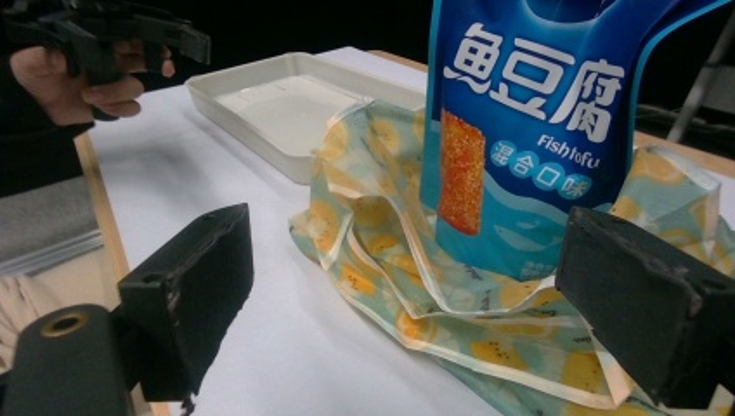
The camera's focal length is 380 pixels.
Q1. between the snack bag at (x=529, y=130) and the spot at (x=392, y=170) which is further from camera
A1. the spot at (x=392, y=170)

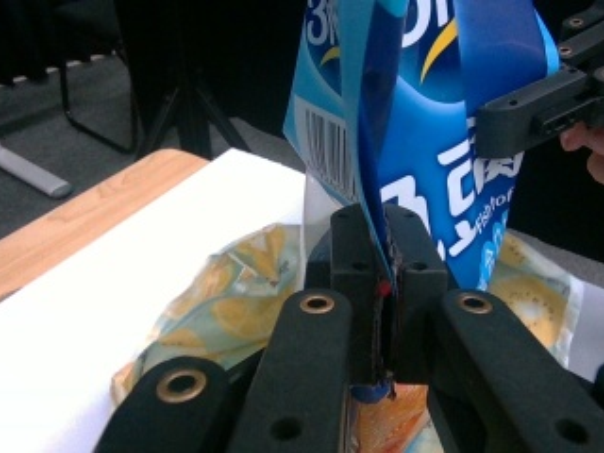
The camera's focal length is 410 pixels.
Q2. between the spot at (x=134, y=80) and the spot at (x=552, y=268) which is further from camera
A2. the spot at (x=134, y=80)

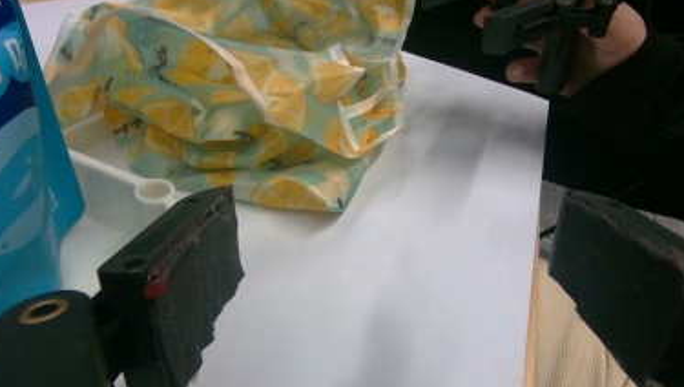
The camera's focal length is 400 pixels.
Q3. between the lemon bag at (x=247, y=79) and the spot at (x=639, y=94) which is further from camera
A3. the spot at (x=639, y=94)

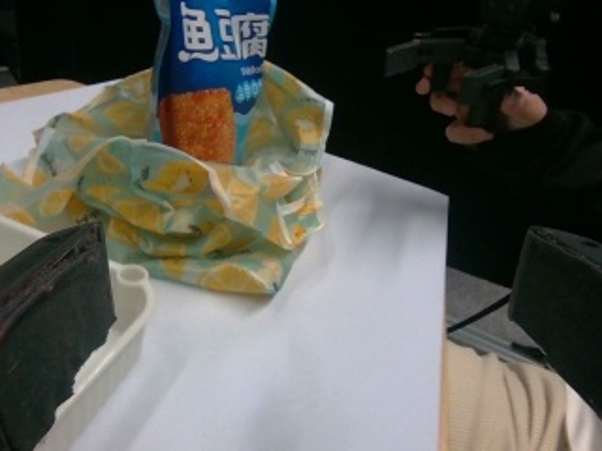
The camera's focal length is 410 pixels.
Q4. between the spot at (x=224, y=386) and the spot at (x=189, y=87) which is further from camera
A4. the spot at (x=189, y=87)

